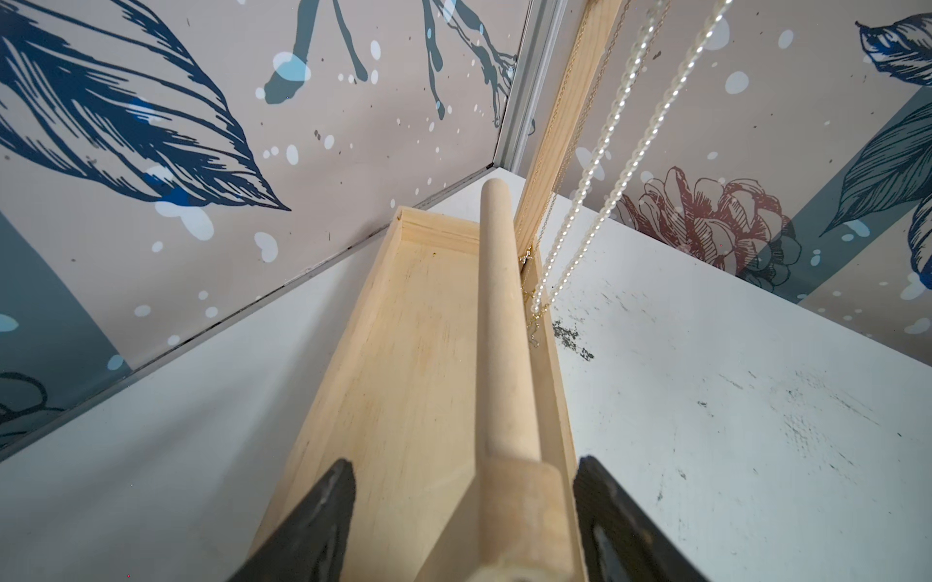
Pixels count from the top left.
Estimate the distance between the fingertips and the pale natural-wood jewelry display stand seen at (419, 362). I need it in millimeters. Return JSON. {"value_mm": 163}
